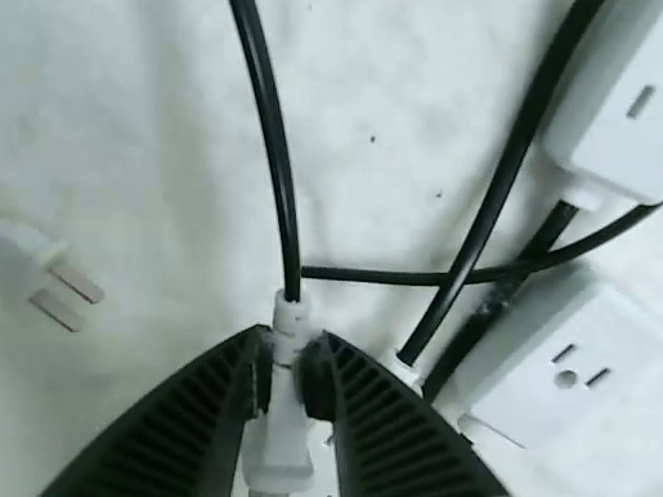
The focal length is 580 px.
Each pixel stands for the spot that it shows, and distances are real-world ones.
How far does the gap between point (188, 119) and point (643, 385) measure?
0.148 meters

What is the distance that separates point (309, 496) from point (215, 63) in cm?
12.0

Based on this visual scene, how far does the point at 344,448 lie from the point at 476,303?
77 mm

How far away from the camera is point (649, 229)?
153mm

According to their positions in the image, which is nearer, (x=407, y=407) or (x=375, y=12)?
(x=407, y=407)

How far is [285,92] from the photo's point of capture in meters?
0.144

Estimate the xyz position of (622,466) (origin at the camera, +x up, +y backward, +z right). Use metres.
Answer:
(-0.069, -0.182, 0.091)

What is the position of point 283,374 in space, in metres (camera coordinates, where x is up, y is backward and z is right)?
(-0.029, -0.132, -0.011)

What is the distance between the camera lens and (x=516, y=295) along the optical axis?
158mm

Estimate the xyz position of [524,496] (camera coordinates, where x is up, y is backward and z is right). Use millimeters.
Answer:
(-81, -189, 63)

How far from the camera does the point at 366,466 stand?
92mm

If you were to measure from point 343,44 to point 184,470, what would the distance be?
3.93 inches

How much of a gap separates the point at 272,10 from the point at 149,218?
0.204ft

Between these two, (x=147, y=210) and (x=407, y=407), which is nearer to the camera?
(x=407, y=407)

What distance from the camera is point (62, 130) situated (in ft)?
0.491

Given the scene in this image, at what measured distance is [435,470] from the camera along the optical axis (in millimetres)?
90

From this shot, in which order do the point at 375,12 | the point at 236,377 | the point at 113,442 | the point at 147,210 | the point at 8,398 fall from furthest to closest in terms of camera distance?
the point at 8,398, the point at 147,210, the point at 375,12, the point at 236,377, the point at 113,442

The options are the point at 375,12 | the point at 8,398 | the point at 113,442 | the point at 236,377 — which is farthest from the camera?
the point at 8,398

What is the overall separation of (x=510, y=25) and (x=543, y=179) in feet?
0.125

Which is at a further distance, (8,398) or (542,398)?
(8,398)

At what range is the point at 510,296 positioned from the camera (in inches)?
6.16

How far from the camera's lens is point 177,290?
16.5 cm

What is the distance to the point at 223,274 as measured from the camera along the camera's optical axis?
163 mm
